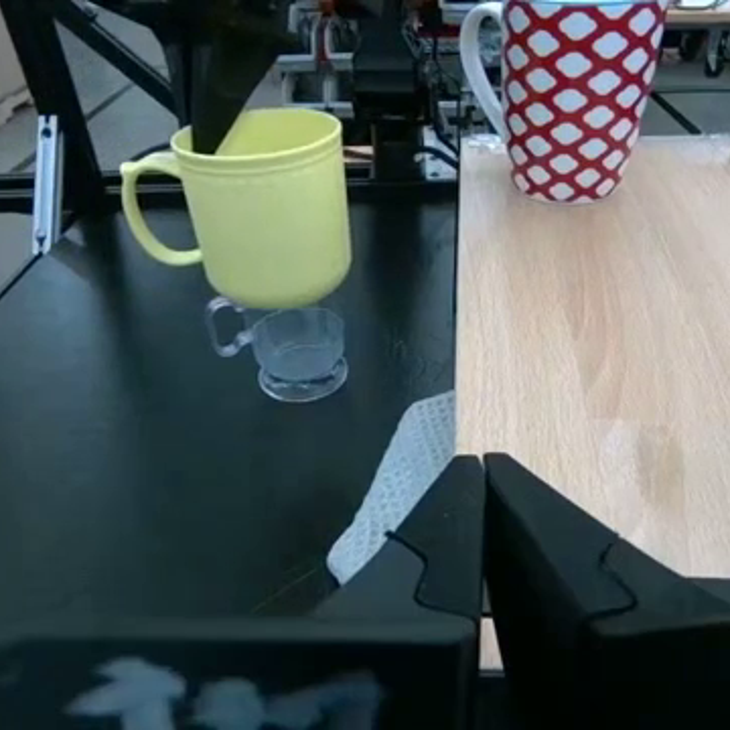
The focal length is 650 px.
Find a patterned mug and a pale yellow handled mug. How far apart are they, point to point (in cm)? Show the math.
Patterned mug: pixel (580, 47), depth ~ 31.3 cm
Pale yellow handled mug: pixel (264, 189), depth ~ 31.5 cm
Gap in the image plane ~ 16.7 cm
Depth gap = 31.5 - 31.3 = 0.2 cm
Distance = sqrt(gap in the image plane**2 + depth gap**2) = sqrt(16.7**2 + 0.2**2) = 16.7 cm
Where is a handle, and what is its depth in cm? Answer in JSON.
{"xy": [161, 161], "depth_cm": 34.4}
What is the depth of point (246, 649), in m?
0.034
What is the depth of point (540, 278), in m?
0.312
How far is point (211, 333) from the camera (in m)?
0.541
